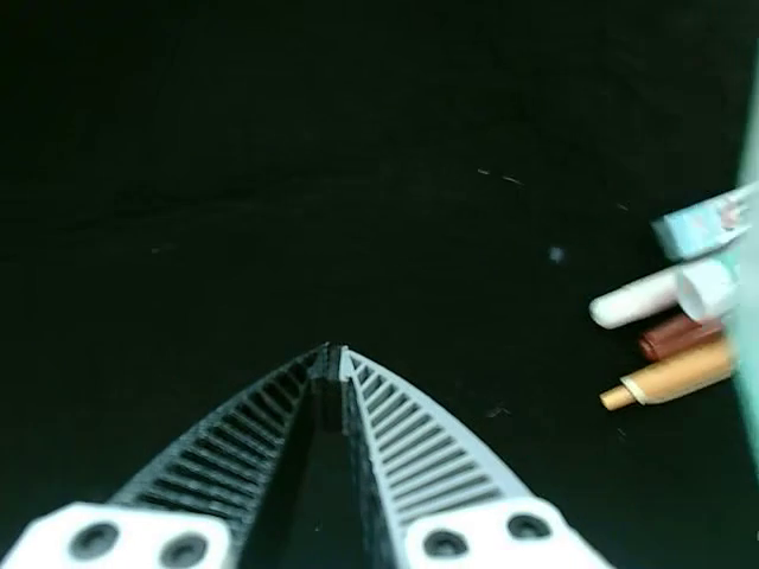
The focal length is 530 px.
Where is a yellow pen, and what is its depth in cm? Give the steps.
Pixel: (671, 373)
Endpoints: (604, 405), (729, 355)
Span in the image = √((729 − 604)² + (405 − 355)²) = 135 px
Real span ≈ 4.9 cm
Depth = focal length × real span ÷ span in the image = 530 × 4.9 ÷ 135 = 19.2 cm
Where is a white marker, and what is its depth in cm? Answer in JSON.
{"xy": [646, 298], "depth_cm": 20.9}
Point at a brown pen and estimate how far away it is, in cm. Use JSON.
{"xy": [681, 337], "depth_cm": 20.5}
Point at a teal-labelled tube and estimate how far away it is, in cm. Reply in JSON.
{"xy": [703, 222], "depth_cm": 20.7}
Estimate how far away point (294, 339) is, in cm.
24.5
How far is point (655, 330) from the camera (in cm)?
20.9
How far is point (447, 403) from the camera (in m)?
0.226
